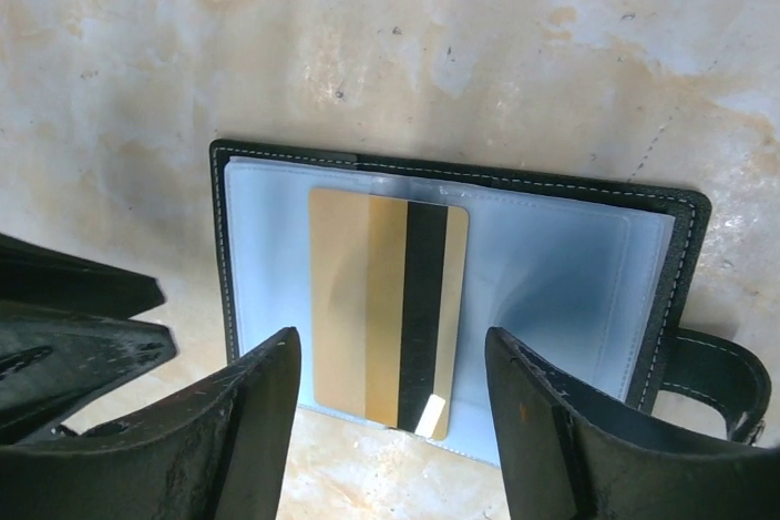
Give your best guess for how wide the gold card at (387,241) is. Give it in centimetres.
Best guess: 5.4 centimetres.
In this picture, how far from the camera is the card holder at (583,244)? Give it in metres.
Approximately 0.138 metres.
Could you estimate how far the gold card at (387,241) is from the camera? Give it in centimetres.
Maybe 15.8 centimetres.
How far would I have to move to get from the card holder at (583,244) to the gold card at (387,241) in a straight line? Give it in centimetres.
Somewhere around 6.1 centimetres.
